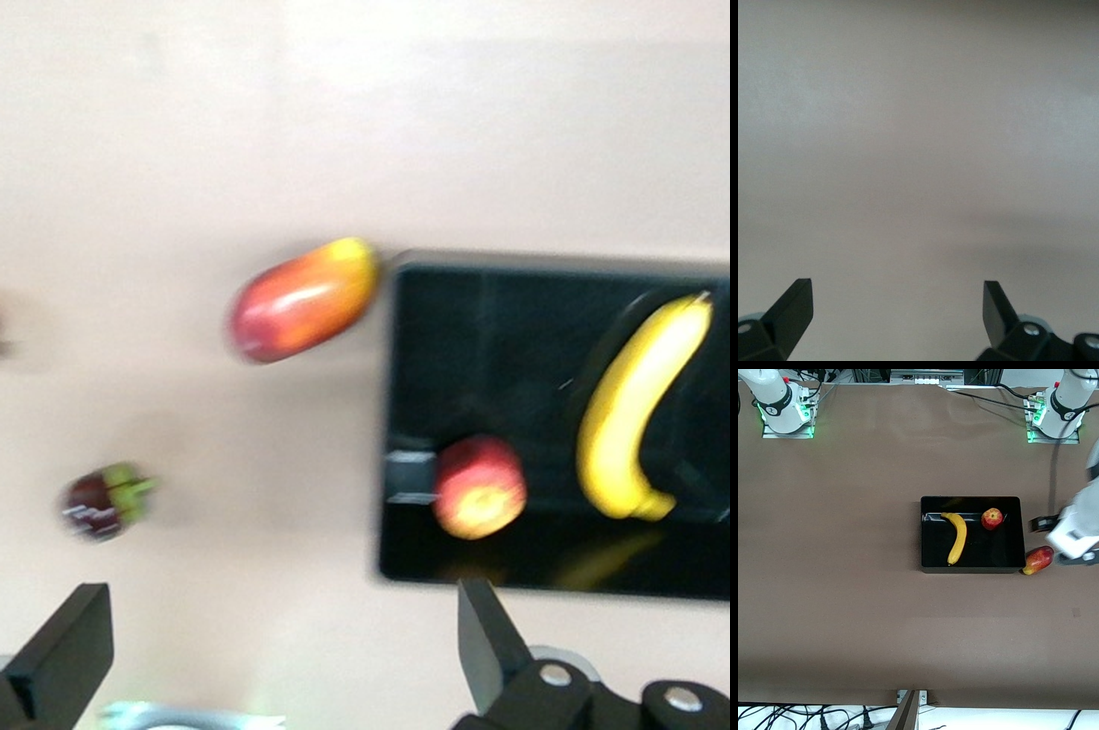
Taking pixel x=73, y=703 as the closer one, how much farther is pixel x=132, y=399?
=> by 37.1 centimeters
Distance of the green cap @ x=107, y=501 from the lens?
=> Maybe 48.2 centimeters.
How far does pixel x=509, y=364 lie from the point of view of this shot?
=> Maybe 48.0 centimeters.
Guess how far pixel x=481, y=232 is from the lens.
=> Looks like 44.3 centimeters.
